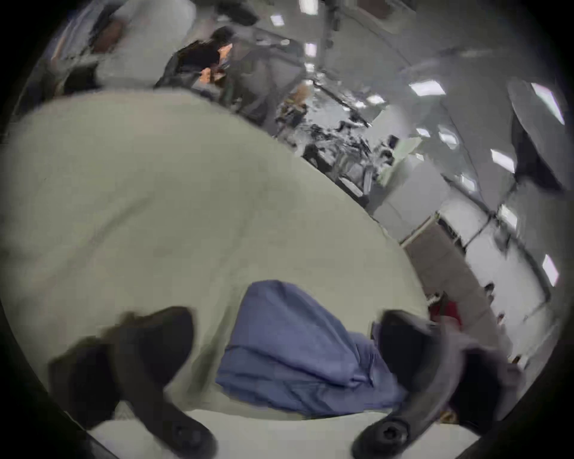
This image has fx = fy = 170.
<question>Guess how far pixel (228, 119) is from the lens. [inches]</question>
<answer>24.8</answer>
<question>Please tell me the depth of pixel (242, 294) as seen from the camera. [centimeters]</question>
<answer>17.5</answer>
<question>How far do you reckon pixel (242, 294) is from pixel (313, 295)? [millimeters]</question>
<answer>112</answer>
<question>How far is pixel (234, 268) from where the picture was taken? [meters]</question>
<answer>0.190</answer>
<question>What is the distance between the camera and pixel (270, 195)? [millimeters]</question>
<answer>364</answer>
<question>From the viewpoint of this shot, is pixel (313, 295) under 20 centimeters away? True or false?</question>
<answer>False</answer>
